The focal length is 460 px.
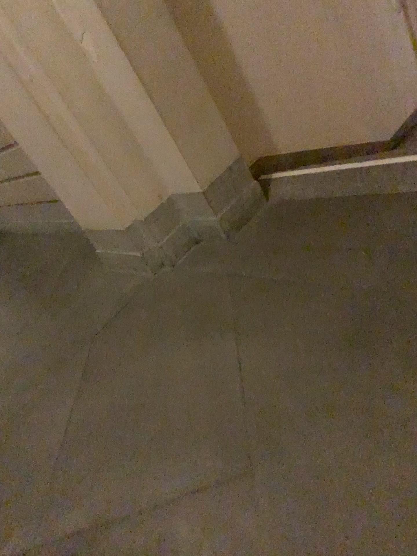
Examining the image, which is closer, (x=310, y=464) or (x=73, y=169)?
(x=310, y=464)

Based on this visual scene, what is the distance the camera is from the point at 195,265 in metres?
2.61

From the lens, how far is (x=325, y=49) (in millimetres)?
3605

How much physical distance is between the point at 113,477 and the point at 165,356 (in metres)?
0.57

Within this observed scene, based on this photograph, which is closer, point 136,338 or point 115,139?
point 136,338

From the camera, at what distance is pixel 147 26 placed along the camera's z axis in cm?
220

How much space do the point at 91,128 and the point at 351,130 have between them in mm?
2423

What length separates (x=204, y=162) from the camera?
2500mm

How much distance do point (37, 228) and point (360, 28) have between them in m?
3.59

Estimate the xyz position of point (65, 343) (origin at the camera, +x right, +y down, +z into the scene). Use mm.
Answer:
(-820, 410, 2658)

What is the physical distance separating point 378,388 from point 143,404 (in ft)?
3.04

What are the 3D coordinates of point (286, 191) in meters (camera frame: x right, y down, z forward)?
(0.48, -0.49, 2.78)

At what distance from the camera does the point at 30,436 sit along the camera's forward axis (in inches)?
81.7

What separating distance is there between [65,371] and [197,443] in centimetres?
110

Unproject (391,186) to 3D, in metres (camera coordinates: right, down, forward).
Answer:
(0.93, -0.43, 2.32)

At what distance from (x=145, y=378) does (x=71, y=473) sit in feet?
1.52

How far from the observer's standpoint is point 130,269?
9.97 ft

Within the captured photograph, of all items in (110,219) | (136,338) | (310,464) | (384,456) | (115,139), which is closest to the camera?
(384,456)

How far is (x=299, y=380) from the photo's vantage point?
1.56 metres

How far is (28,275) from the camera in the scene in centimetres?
408

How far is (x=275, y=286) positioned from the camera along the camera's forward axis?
2066 millimetres

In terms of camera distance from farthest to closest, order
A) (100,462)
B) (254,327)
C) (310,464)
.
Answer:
(254,327) → (100,462) → (310,464)

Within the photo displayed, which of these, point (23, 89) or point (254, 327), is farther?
point (23, 89)
